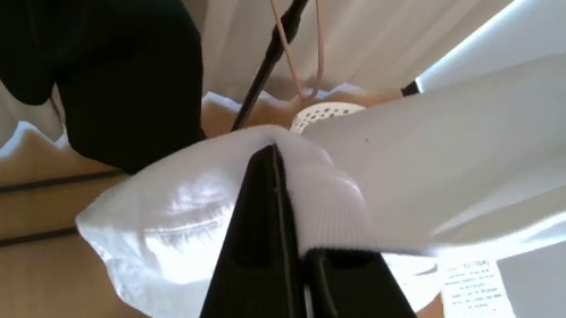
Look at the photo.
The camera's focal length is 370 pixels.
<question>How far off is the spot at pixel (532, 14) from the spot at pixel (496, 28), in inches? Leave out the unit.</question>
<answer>4.7</answer>
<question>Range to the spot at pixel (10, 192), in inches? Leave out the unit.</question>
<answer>42.8</answer>
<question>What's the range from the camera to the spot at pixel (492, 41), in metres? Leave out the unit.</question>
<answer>1.327</answer>
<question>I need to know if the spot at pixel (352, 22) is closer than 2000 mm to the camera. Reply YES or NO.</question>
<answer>YES</answer>
